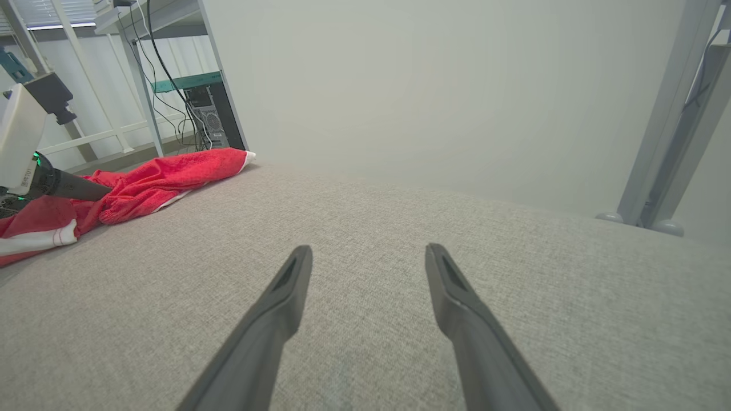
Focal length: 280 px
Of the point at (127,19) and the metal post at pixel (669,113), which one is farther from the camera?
The point at (127,19)
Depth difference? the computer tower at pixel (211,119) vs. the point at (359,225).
Approximately 51.8 inches
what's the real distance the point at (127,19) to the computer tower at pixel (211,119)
Approximately 21.1 inches
